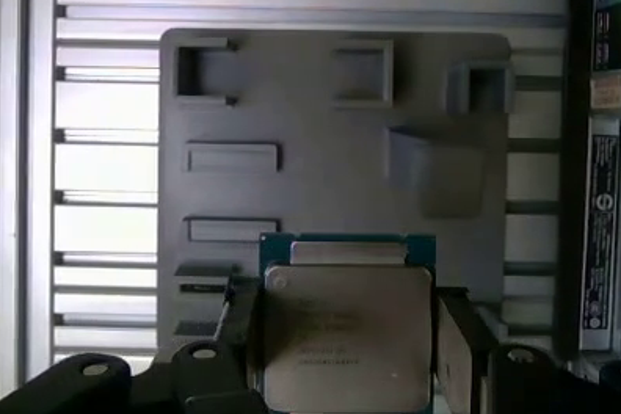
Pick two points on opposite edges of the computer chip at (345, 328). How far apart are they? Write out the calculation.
Actual size ~ 3.8 cm
Edge pixels: (345, 265), (345, 413)
Size in pixels = 413 - 265 = 148 px
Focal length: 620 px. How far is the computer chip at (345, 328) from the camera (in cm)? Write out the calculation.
Distance = focal length * actual size / size in pixels = 620 * 3.8 / 148 = 15.9 cm
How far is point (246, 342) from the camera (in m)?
0.12
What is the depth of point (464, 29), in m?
0.39
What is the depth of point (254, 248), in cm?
38.9
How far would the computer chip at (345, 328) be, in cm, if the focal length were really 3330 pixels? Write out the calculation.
Distance = focal length * actual size / size in pixels = 3330 * 3.8 / 148 = 85.5 cm
